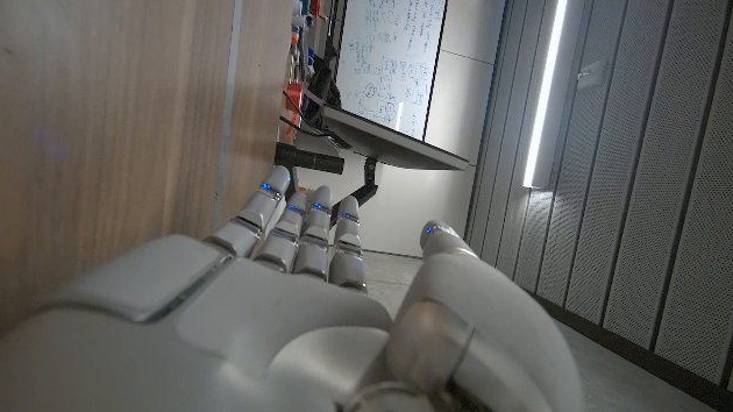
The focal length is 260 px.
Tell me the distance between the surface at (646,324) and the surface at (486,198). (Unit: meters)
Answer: Roughly 1.239 meters
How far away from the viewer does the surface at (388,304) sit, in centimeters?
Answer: Roughly 127.0 centimeters
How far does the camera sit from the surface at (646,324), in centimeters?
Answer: Roughly 112.3 centimeters
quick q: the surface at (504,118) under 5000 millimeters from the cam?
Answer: Yes
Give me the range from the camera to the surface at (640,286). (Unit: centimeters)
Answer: Roughly 116.3 centimeters
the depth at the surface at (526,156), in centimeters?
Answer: Roughly 189.2 centimeters
